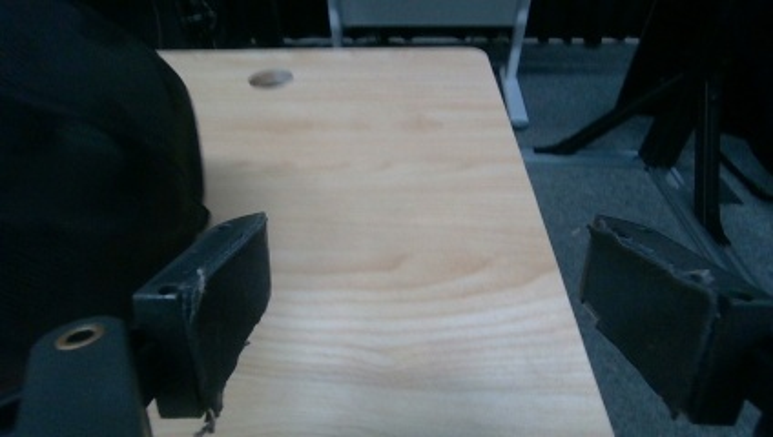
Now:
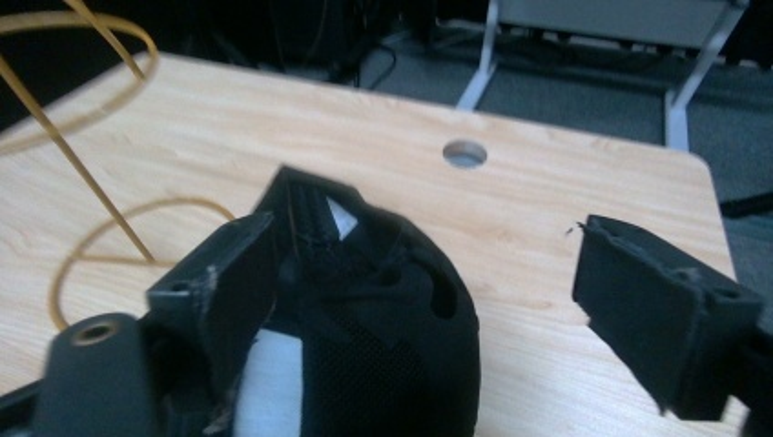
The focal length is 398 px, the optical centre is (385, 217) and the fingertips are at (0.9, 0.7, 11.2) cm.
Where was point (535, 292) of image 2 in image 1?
[333, 158]
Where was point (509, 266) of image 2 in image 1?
[310, 146]
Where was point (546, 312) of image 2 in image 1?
[343, 170]
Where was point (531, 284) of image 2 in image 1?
[329, 154]
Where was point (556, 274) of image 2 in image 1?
[355, 142]
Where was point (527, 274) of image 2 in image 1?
[327, 147]
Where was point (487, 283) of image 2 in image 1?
[287, 160]
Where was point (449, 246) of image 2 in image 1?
[249, 144]
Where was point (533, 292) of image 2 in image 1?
[331, 158]
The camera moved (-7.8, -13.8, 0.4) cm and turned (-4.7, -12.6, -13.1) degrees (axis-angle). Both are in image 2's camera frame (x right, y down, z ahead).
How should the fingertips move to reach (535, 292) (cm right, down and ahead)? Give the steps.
Match in image 1: (333, 158)
Lens distortion: small
Without the rotation = (333, 158) rotated by (4.7, 12.6, 13.1) degrees = (439, 124)
Shift in y = 124 - 292 = -168 px
Pixels from centre = 124 - 217 = -93 px
Depth = (focal length * move down - pixels from centre * move ahead) / shift = (398 * (-13.8) - (-93) * 0.4) / (-168) = (-5492.4 - (-37.2)) / (-168) = -5455.2 / (-168) = 32.5 cm
Right of the camera = (x - centre x) * depth / focal length = (535 - 385) * 32.5 / 398 = 12.2 cm
Down from the camera = (y - centre y) * depth / focal length = (292 - 217) * 32.5 / 398 = 6.1 cm
From the fingertips = (right, down, depth) - fingertips = (12.2, 6.1, 32.5) - (0.9, 0.7, 11.2) = (11.3, 5.4, 21.3) cm
Between the fingers? no
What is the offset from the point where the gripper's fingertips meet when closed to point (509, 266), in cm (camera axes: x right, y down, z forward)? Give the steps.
Match in image 1: (310, 146)
Lens distortion: small
Without the rotation = (310, 146) rotated by (4.7, 12.6, 13.1) degrees = (419, 108)
Shift in y = 108 - 266 = -158 px
Pixels from centre = 108 - 217 = -109 px
Depth = (focal length * move down - pixels from centre * move ahead) / shift = (398 * (-13.8) - (-109) * 0.4) / (-158) = (-5492.4 - (-43.6)) / (-158) = -5448.8 / (-158) = 34.5 cm
Right of the camera = (x - centre x) * depth / focal length = (509 - 385) * 34.5 / 398 = 10.7 cm
Down from the camera = (y - centre y) * depth / focal length = (266 - 217) * 34.5 / 398 = 4.2 cm
From the fingertips = (right, down, depth) - fingertips = (10.7, 4.2, 34.5) - (0.9, 0.7, 11.2) = (9.8, 3.5, 23.3) cm
Between the fingers? no
